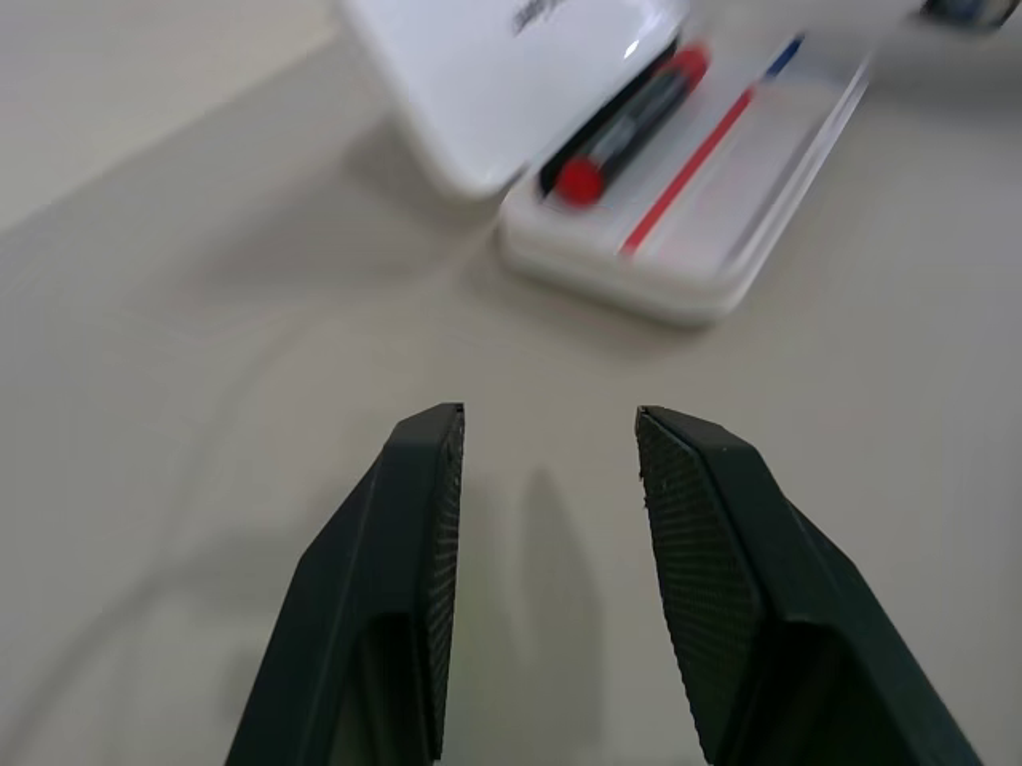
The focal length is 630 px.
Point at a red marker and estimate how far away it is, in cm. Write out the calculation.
Pixel: (604, 155)
Endpoints: (619, 111), (649, 137)
Apparent span = √((649 - 619)² + (137 - 111)²) = 40 px
True span ≈ 1.5 cm
Depth = focal length × true span / apparent span = 630 × 1.5 / 40 = 23.6 cm
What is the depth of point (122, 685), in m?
0.139
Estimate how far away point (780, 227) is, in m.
0.210
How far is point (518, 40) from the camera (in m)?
0.229
